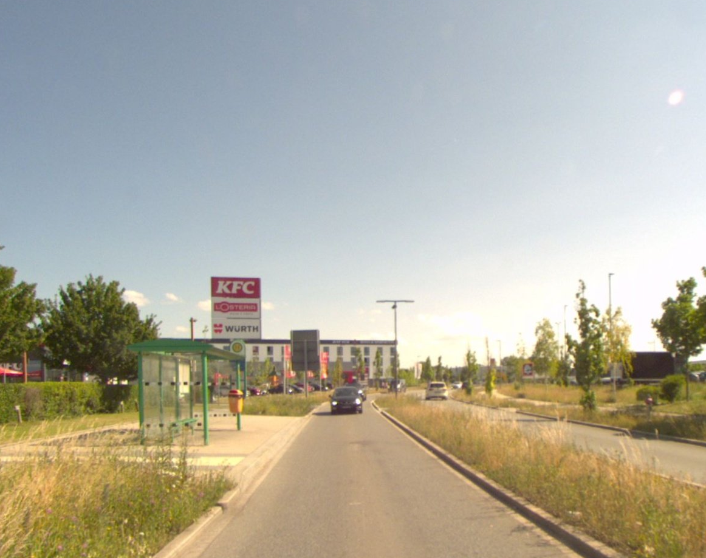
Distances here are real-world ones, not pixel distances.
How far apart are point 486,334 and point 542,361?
10.4 metres

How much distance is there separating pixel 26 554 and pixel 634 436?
17.4 meters

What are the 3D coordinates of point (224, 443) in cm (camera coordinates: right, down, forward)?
(-339, 443, 1460)

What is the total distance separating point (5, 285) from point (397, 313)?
78.7ft

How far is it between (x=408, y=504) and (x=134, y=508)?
3.67 metres

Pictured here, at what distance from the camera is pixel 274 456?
13.4m

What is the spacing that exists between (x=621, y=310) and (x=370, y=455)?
29.5 metres

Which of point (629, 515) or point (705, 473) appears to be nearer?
point (629, 515)

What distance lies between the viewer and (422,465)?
11074 mm

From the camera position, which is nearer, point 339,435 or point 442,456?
point 442,456

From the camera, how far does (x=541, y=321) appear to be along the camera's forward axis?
49522 mm

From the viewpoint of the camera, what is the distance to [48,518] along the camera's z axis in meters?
4.44

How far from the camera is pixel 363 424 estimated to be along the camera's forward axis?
22.2 m

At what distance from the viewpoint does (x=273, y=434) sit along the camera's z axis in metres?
17.3

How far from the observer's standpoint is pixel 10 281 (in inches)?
708

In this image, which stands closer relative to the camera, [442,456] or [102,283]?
[442,456]

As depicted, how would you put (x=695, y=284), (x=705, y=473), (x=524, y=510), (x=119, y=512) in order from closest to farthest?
(x=119, y=512) < (x=524, y=510) < (x=705, y=473) < (x=695, y=284)

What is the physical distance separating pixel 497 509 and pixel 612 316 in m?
33.7

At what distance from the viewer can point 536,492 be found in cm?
622

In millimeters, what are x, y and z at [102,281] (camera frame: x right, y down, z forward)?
(-11941, 399, 28604)

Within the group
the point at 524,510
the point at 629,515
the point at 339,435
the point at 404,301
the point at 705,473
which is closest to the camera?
the point at 629,515

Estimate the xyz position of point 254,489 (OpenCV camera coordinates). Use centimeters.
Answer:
(-170, 367, 930)

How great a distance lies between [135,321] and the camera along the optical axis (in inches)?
1083
